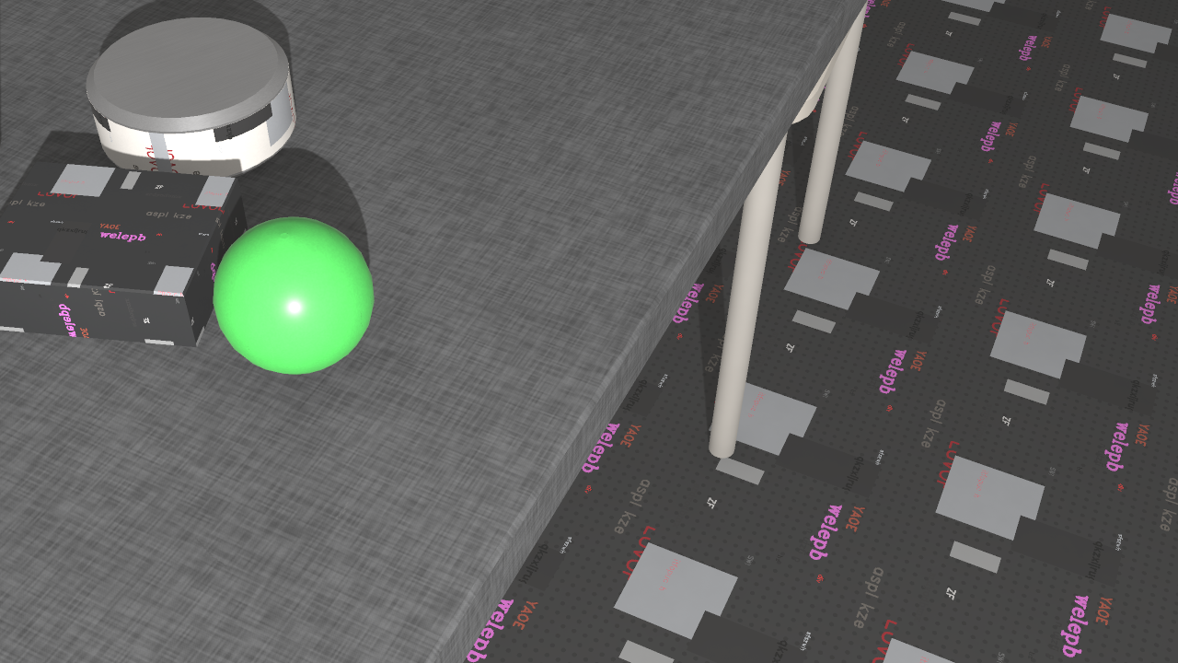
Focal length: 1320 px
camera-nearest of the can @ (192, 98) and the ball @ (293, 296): The ball.
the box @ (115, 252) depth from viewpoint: 493 millimeters.
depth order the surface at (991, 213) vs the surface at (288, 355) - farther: The surface at (991, 213).
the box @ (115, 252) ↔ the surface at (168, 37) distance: 135 millimeters.
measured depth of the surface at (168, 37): 584 millimeters.
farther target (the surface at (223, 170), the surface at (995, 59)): The surface at (995, 59).
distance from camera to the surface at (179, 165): 554 millimeters.
